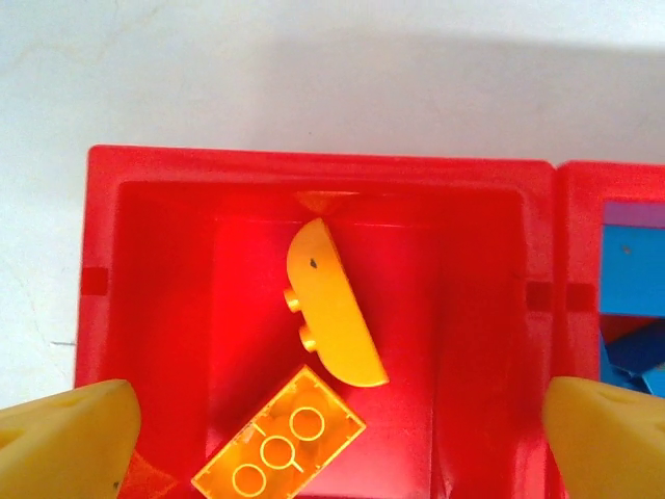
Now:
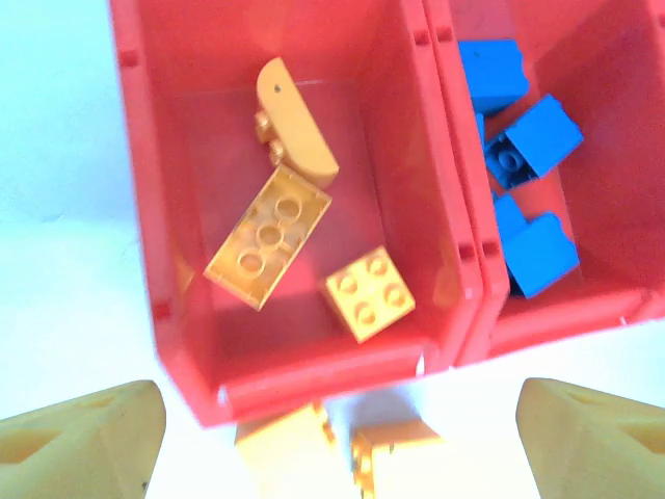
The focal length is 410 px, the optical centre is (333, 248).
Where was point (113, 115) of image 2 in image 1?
hidden
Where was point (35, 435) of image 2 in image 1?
on the gripper
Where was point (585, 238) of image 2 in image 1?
out of view
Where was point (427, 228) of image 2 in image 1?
out of view
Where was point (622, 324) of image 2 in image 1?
out of view
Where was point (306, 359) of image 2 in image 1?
out of view
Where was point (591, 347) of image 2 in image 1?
out of view
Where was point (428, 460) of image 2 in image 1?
out of view
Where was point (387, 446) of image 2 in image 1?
out of view
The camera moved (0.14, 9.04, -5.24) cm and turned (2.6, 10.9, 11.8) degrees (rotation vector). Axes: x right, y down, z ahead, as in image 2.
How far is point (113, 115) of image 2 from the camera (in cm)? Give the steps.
Match in image 1: hidden, so can't triangulate
Estimated depth ≈ 21.6 cm
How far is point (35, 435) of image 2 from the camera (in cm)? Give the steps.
Match in image 1: it moves with the camera, so can't triangulate
Estimated depth ≈ 7.2 cm
